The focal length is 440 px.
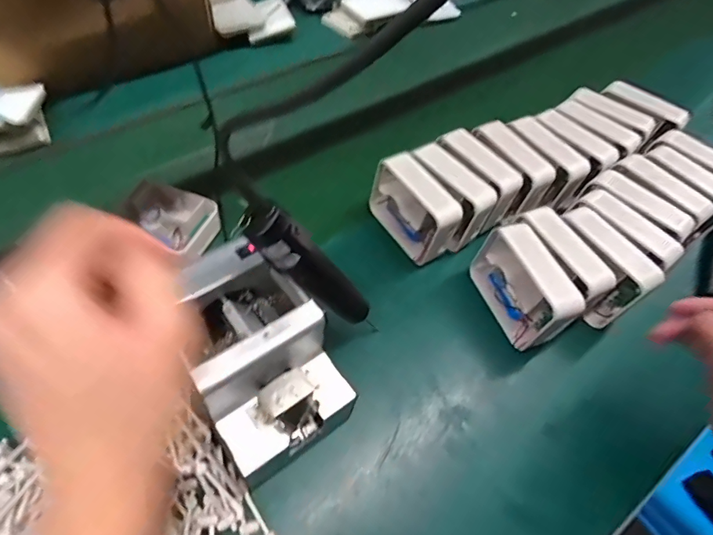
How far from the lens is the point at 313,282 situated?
0.423 meters

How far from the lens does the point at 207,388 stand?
0.336m

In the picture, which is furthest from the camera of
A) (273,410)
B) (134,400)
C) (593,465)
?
(593,465)

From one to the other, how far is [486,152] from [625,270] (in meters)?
0.217

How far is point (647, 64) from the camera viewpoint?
1254 mm

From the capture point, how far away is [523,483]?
1.542 ft

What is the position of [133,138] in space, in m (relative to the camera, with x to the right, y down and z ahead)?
(-0.339, -0.194, 0.635)

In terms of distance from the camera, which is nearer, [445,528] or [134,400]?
[134,400]

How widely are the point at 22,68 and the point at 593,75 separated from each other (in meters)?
1.316

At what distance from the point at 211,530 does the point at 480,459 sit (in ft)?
0.909

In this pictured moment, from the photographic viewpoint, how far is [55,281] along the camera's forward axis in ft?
0.544

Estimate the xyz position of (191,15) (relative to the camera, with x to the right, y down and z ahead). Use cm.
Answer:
(-30.5, -46.3, 78.2)

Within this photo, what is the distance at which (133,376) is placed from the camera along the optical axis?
170mm

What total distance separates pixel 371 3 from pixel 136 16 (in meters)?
0.496

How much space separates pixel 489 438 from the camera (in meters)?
0.494

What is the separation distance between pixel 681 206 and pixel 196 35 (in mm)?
828

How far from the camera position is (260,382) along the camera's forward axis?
400 mm

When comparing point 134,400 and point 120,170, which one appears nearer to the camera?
point 134,400

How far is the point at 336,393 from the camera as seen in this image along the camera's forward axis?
411 mm

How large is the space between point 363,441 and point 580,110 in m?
0.562

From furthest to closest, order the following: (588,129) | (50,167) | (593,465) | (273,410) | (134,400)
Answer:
1. (588,129)
2. (50,167)
3. (593,465)
4. (273,410)
5. (134,400)

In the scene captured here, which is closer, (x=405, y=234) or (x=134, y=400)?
(x=134, y=400)

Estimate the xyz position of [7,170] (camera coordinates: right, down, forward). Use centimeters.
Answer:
(-50.5, -14.0, 58.7)
